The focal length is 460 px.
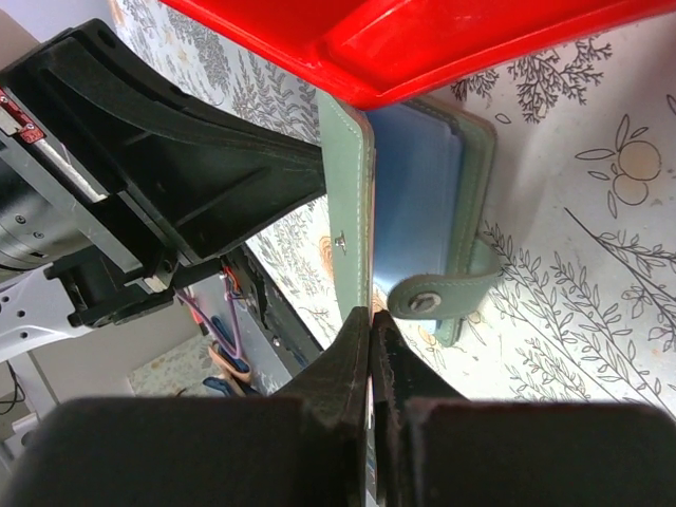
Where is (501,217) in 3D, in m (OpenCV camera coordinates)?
(0.054, -0.012, 0.147)

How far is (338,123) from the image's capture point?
13.5 cm

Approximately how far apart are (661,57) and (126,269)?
199mm

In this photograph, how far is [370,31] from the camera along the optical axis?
0.093 meters

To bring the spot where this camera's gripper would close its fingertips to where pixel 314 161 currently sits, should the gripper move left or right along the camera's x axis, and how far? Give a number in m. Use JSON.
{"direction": "left", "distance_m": 0.022}

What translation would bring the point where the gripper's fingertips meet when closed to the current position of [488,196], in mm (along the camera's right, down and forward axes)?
(39, -39, 0)

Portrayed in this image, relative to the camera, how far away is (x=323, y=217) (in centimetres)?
26.7

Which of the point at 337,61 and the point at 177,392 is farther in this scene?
the point at 177,392

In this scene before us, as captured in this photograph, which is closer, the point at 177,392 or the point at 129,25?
the point at 129,25

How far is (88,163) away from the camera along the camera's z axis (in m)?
0.177

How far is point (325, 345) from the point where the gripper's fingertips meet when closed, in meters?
0.222

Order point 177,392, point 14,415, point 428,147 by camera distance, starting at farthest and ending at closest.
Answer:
1. point 177,392
2. point 14,415
3. point 428,147

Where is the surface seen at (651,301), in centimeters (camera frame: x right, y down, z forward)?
(8.2, 1.3, 11.3)

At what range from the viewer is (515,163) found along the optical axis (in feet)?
0.438

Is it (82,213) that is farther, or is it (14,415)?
(14,415)

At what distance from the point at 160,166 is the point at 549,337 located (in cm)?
16.7

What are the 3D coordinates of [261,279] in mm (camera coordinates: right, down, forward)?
(-72, 25, 441)

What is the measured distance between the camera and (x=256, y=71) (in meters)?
0.266

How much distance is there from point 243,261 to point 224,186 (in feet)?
0.847

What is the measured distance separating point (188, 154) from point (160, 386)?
2.407 m

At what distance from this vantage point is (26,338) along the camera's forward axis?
1.349ft

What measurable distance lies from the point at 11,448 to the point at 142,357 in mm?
1800

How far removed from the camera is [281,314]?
1.421ft

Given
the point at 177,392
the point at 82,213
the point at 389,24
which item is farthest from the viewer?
the point at 177,392

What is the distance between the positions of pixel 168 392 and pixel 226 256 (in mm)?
2077

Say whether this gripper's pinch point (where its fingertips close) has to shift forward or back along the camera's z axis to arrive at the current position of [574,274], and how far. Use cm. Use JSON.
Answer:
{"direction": "back", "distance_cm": 1.8}

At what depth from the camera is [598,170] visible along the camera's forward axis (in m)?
0.112
